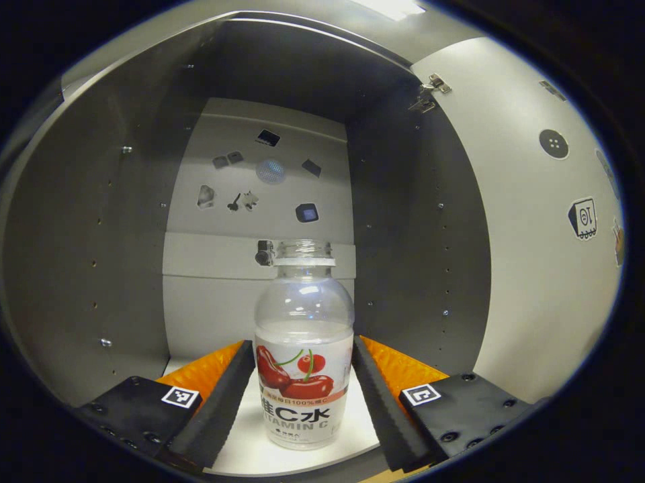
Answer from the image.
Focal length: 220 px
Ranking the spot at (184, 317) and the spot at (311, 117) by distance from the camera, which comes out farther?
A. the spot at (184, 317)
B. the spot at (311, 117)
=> B. the spot at (311, 117)
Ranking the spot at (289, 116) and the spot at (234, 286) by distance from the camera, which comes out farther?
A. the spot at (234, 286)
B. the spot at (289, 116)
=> B. the spot at (289, 116)
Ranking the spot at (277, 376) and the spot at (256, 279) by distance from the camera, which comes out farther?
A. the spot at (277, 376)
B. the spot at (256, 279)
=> B. the spot at (256, 279)
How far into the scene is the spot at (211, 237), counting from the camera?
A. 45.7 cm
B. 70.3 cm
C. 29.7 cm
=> C. 29.7 cm
